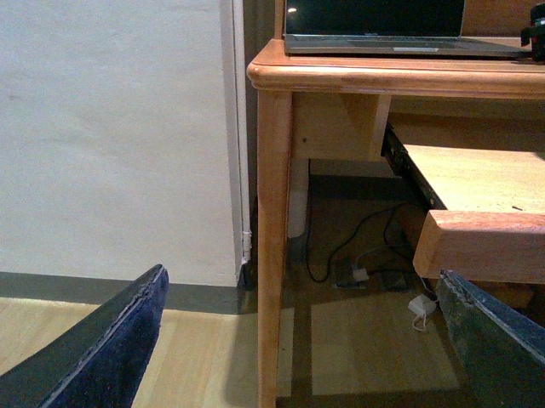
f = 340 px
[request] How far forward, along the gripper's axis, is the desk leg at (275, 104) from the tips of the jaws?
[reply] 11.4 in from the fingertips.
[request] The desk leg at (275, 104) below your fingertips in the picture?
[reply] No.
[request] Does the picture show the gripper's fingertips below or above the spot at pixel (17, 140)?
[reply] In the picture, the gripper's fingertips are below the spot at pixel (17, 140).
